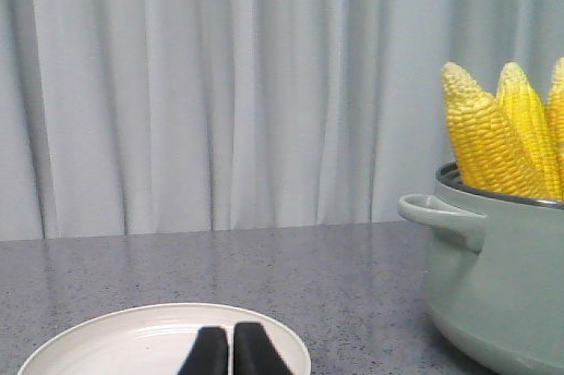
What lateral offset do the fingertips have to make up to be aligned with the glossy white plate @ (110, 367) in metres? Leave out the unit. Positive means left. 0.083
how far forward along the approach axis is the glossy white plate @ (110, 367) relative to the finger tips
Measure in metres. Leave out the unit. 0.234
In the picture from the camera on the wrist, what's the up/down difference between the glossy white plate @ (110, 367) and the gripper's direction line in metres? Leave out the unit. Use signs: + is down. 0.172
